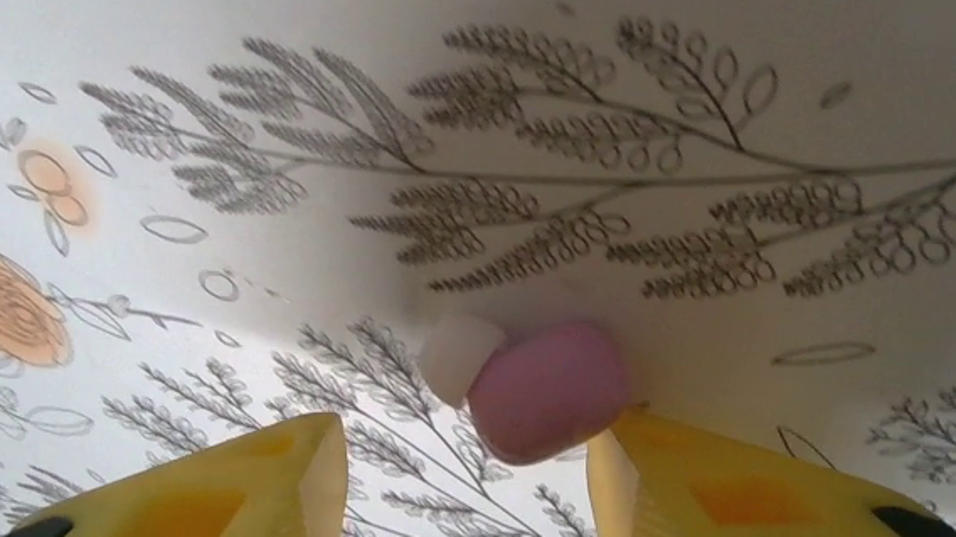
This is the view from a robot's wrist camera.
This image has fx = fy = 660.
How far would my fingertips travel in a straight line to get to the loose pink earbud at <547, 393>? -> approximately 1.8 centimeters
